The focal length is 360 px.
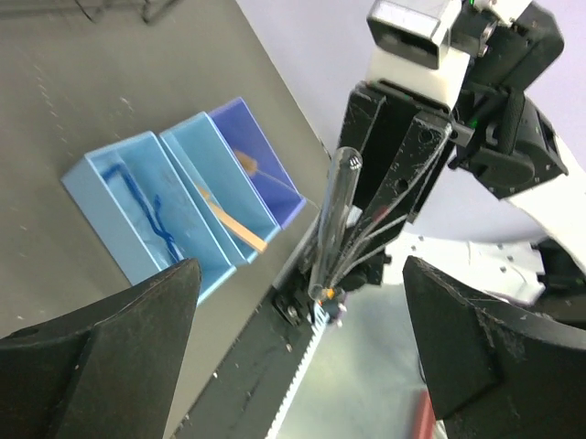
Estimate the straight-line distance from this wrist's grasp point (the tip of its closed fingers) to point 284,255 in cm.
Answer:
42.1

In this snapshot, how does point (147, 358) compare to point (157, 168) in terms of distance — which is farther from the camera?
point (157, 168)

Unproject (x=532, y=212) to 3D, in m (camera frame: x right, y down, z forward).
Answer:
(0.227, -0.007, 0.343)

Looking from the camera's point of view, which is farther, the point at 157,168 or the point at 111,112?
the point at 111,112

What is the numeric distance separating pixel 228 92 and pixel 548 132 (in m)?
0.429

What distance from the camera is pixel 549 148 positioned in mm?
297

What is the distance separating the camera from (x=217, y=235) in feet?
1.332

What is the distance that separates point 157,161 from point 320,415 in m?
0.437

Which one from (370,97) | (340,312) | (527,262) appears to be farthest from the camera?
(340,312)

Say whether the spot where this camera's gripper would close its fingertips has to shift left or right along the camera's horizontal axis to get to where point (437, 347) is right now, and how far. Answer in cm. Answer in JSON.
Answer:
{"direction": "right", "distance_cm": 4.2}

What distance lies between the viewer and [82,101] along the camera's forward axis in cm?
38.3

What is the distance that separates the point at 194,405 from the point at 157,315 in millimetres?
350

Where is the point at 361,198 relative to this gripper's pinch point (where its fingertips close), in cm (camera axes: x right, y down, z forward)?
(4.6, -3.5, 11.3)

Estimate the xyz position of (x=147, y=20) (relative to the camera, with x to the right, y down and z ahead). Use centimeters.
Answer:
(-20.0, -26.7, 47.3)

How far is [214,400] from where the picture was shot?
417 mm

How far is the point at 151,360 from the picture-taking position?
10.1 cm

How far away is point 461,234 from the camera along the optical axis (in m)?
0.761

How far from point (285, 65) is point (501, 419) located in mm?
730

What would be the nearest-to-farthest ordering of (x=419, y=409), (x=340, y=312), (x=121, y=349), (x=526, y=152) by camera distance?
(x=121, y=349)
(x=526, y=152)
(x=340, y=312)
(x=419, y=409)

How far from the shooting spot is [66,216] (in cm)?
34.6

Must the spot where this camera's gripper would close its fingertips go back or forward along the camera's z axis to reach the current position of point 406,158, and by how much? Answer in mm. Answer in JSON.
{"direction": "forward", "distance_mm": 67}

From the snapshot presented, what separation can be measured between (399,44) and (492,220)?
2.054ft

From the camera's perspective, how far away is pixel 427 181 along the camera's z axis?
236mm

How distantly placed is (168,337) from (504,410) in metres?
0.093

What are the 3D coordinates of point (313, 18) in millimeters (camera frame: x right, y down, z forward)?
(29, -366, 644)

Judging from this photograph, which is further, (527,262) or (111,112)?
(527,262)

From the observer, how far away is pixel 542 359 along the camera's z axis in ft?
0.202
